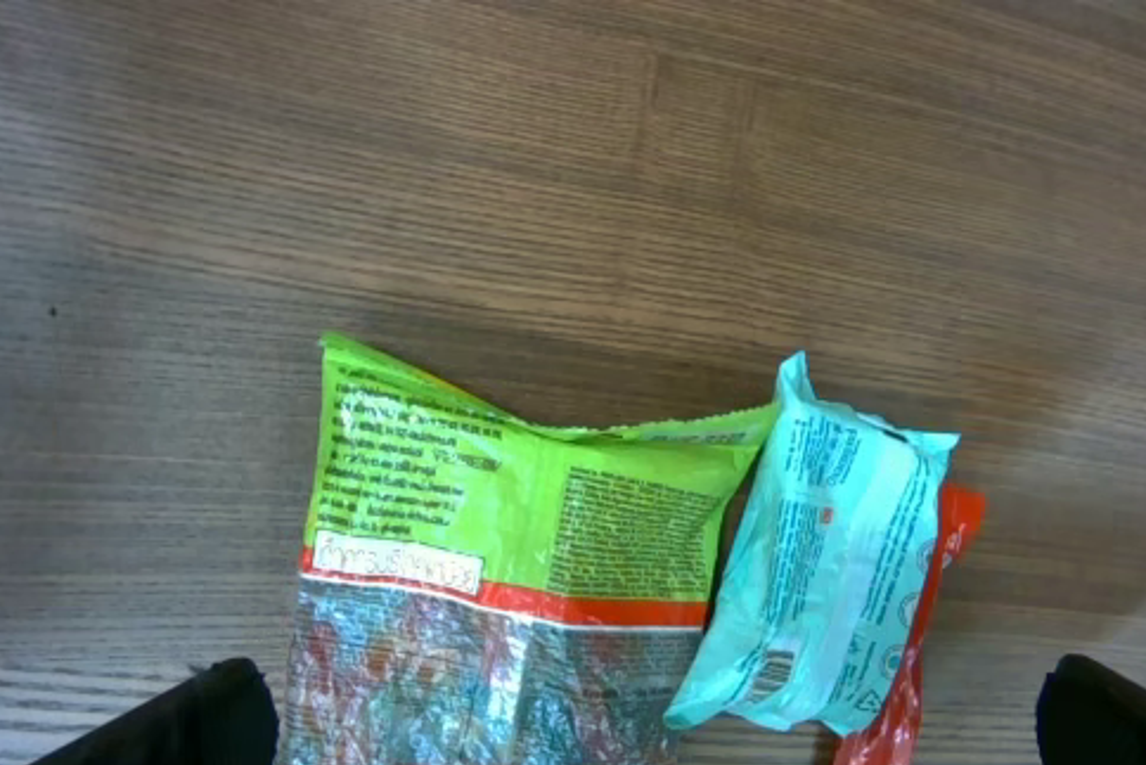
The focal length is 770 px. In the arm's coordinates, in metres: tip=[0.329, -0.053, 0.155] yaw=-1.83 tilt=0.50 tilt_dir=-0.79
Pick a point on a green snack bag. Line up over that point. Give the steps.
Green snack bag: at (507, 557)
Where the gripper would land: (534, 524)
Gap right in the image ≈ -0.008 m
Gap up in the image ≈ -0.010 m
Image right, in the arm's axes = (cos(yaw), sin(yaw)) = (cos(-1.83), sin(-1.83)) = (-0.256, -0.967)
Image up, in the arm's axes = (-sin(yaw), cos(yaw)) = (0.967, -0.256)
Move = gap right × image right + gap up × image up = -0.008 × (-0.256, -0.967) + (-0.010) × (0.967, -0.256) = (-0.008, 0.010) m
Target = tip + move = (0.329, -0.053) + (-0.008, 0.010) = (0.321, -0.043) m
Distance to move = √((-0.008)² + 0.010²) = 0.013 m
Already lined up (within 0.02 m)? 0.013 < 0.02, so yes
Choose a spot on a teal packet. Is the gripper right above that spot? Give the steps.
Teal packet: at (796, 661)
Where the gripper would land: (534, 524)
Gap right in the image ≈ 0.084 m
Gap up in the image ≈ -0.046 m
Image right, in the arm's axes = (cos(yaw), sin(yaw)) = (cos(-1.83), sin(-1.83)) = (-0.256, -0.967)
Image up, in the arm's axes = (-sin(yaw), cos(yaw)) = (0.967, -0.256)
Move = gap right × image right + gap up × image up = 0.084 × (-0.256, -0.967) + (-0.046) × (0.967, -0.256) = (-0.066, -0.069) m
Target = tip + move = (0.329, -0.053) + (-0.066, -0.069) = (0.263, -0.122) m
Distance to move = √((-0.066)² + (-0.069)²) = 0.095 m
Lined up (within 0.02 m)? 0.095 ≥ 0.02, so no
